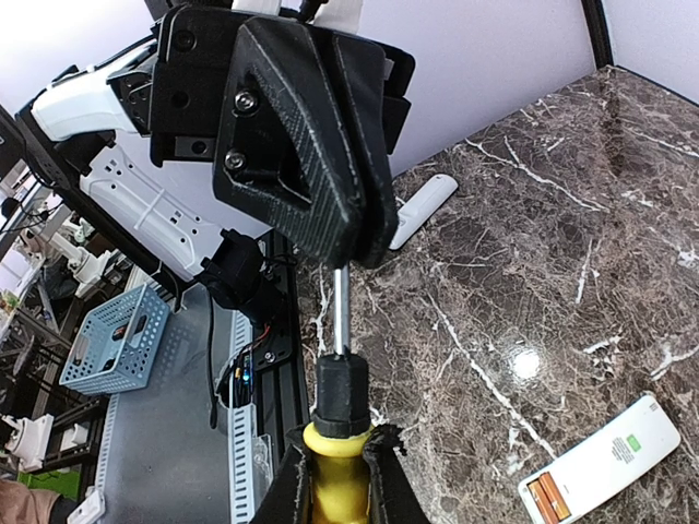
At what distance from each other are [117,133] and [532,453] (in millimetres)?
708

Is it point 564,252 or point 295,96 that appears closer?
point 295,96

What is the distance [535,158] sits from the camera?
0.474 m

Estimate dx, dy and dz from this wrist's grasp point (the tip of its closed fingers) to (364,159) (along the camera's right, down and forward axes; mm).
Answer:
(5, -75, -11)

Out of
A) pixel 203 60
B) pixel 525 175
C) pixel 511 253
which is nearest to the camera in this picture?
pixel 203 60

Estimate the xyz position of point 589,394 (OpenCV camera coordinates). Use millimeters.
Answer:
(222, 117, 267)

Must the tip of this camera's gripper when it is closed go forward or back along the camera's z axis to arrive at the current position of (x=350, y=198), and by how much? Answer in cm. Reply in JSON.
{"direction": "back", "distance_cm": 2.0}

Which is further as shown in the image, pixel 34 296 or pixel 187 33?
pixel 34 296

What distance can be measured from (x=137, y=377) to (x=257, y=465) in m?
0.350

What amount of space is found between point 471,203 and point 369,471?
468 millimetres

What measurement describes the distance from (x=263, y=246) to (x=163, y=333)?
0.913ft

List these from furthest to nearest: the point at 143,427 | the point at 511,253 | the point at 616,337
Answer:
1. the point at 143,427
2. the point at 511,253
3. the point at 616,337

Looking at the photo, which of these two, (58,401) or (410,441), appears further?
(58,401)

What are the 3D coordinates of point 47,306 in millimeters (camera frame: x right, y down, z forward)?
(-2544, 380, 2568)

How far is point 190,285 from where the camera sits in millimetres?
758

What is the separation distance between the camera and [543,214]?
1.355 feet

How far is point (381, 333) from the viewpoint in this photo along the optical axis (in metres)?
0.436

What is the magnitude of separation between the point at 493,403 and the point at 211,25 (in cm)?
35.2

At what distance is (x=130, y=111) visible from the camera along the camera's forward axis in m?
0.227

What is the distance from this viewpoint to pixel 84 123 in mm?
273

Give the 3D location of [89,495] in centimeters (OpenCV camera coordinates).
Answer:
(-47.4, 44.1, 50.4)

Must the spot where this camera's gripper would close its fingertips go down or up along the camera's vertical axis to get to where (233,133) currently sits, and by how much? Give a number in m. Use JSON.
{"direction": "up", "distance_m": 0.093}

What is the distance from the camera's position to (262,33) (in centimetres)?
9.2

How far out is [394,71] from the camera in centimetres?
14.3

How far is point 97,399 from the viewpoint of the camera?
0.657m

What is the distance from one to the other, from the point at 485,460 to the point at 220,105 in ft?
1.089

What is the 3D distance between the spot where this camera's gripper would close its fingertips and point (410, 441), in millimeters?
279
